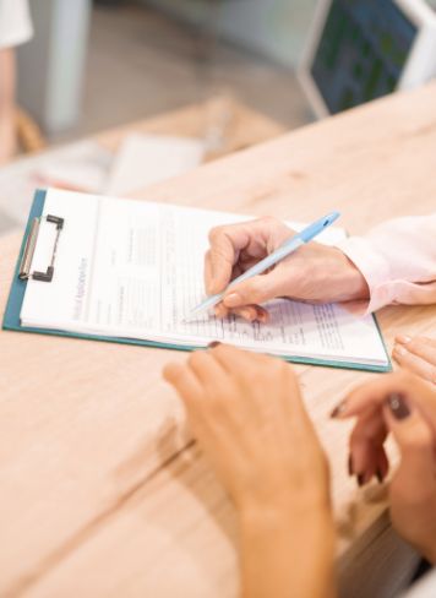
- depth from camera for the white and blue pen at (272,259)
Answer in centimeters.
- 80.4 centimetres
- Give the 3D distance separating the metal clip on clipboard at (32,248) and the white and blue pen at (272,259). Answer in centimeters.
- 18.1 centimetres
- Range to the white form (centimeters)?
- 81.6 centimetres
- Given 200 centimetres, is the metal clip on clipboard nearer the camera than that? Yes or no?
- yes
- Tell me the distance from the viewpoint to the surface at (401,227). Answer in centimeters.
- 89.1 centimetres
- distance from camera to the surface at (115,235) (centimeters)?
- 85.0 centimetres
